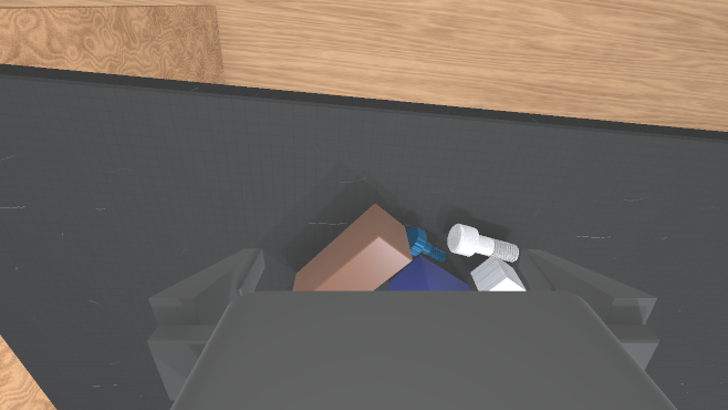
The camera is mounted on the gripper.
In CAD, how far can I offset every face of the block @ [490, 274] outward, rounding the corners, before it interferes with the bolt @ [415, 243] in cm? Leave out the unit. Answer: 5
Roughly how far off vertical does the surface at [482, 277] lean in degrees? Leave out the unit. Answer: 0
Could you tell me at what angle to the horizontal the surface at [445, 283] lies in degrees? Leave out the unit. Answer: 90
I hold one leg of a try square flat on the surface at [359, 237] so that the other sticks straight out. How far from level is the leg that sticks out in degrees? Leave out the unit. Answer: 0
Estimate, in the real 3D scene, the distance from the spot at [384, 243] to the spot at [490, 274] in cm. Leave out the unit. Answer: 12
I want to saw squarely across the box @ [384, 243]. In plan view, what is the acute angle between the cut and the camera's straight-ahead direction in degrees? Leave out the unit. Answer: 47
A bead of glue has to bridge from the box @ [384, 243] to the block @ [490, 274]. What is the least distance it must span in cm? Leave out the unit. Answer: 9
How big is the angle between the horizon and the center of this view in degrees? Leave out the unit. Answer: 57
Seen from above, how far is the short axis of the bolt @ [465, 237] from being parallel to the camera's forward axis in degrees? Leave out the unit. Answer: 19
